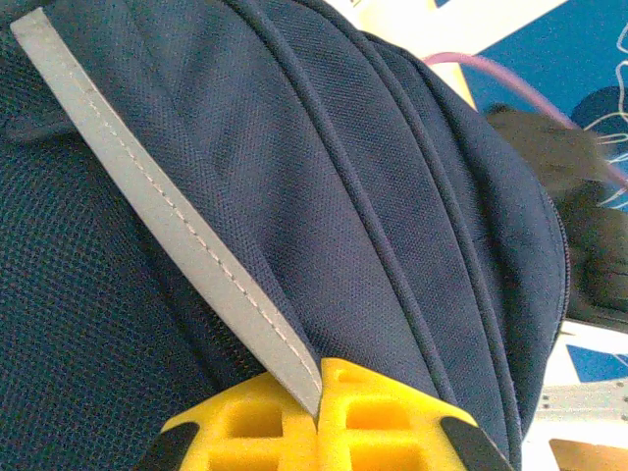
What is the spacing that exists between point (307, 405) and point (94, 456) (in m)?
0.049

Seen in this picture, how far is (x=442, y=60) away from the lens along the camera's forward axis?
0.762 meters

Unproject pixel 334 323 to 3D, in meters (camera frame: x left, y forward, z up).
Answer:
(-0.004, 0.090, -0.021)

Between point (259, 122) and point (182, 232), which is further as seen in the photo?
point (259, 122)

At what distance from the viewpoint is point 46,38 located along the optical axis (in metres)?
0.074

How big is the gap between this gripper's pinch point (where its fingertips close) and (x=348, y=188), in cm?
4.7

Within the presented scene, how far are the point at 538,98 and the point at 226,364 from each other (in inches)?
30.53

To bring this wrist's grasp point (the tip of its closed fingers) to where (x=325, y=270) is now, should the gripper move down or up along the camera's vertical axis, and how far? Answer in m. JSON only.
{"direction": "up", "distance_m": 0.026}

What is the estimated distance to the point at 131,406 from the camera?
0.082 metres

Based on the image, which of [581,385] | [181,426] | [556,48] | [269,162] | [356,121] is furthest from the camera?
[556,48]

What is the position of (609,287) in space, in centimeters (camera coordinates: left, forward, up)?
(-16.8, 21.7, -3.1)

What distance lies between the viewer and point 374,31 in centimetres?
83.3

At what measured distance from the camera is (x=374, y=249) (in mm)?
101

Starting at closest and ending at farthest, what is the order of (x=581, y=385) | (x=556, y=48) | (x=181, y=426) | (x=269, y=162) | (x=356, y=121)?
(x=181, y=426), (x=269, y=162), (x=356, y=121), (x=581, y=385), (x=556, y=48)

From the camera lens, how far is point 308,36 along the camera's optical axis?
0.374 feet

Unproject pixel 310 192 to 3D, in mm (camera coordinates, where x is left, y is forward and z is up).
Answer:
(1, 95, 10)

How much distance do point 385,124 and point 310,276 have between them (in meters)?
0.055

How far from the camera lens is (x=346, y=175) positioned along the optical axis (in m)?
0.101

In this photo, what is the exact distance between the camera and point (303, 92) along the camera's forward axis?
101mm

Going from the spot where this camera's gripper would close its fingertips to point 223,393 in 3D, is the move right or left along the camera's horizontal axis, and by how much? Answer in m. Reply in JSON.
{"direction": "left", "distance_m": 0.019}

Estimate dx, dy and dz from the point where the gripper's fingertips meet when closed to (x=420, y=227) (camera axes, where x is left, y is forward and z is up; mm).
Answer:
(-30, 23, 37)

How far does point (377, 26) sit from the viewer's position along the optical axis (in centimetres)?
82.4

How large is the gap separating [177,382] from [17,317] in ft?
0.114

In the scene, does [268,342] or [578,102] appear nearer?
[268,342]

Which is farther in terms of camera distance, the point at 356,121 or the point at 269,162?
the point at 356,121

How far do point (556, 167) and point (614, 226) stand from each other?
0.282 feet

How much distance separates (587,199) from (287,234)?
0.182 meters
